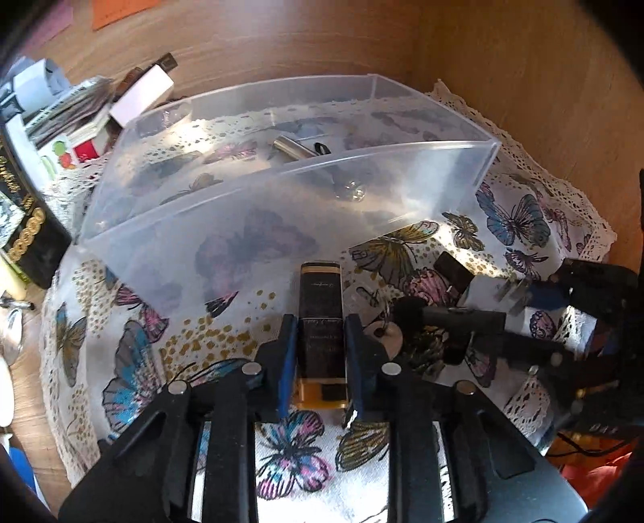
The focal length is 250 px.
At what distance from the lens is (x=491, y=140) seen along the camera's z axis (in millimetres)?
135

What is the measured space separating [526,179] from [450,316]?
306 mm

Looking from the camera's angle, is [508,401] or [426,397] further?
[508,401]

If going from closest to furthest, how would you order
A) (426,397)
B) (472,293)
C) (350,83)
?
(426,397), (472,293), (350,83)

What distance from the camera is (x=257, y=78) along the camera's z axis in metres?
0.273

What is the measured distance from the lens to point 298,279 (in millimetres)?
142

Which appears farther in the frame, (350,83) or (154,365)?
(350,83)

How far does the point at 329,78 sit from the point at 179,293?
0.229 metres

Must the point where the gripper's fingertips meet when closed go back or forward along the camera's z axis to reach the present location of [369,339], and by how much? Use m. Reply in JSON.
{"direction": "back", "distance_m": 0.034}

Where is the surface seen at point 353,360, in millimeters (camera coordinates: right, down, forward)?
(11, 37, 85)

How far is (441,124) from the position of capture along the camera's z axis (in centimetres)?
17.4

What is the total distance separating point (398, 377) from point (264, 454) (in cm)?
7.4

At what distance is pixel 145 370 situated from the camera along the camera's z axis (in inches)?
3.95

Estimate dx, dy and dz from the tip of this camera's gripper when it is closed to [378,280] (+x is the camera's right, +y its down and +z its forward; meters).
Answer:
(0.034, -0.022, 0.016)

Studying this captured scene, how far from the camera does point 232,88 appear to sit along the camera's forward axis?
6.45 inches

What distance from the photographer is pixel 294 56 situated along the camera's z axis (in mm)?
268

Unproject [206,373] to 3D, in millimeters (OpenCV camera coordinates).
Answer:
(-59, 57, 106)

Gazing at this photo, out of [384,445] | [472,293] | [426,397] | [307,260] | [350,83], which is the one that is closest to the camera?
[426,397]

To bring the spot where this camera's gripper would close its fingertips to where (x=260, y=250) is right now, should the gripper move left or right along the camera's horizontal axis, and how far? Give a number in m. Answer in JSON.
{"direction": "left", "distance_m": 0.029}

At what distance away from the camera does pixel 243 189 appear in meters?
0.082

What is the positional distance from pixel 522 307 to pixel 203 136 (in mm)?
315

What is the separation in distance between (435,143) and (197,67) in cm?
30.9

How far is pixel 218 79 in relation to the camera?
24.5cm

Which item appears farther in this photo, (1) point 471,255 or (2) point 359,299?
(1) point 471,255

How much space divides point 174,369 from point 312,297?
85mm

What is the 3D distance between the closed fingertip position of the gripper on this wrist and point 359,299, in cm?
2.6

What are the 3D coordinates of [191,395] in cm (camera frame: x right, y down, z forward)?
(-4.3, 4.5, 6.5)
